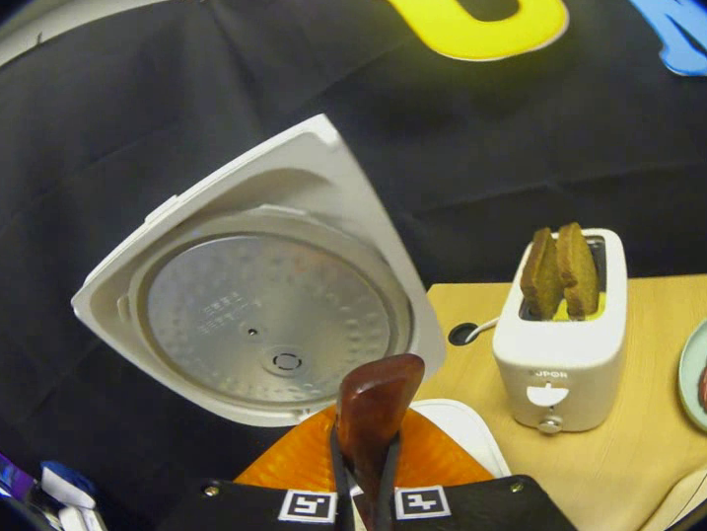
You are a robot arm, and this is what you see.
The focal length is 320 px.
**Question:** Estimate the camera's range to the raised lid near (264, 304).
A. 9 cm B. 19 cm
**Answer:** B. 19 cm

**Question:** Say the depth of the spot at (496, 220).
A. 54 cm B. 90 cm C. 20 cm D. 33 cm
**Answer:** A. 54 cm

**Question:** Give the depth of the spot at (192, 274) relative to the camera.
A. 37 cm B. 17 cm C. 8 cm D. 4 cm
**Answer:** B. 17 cm

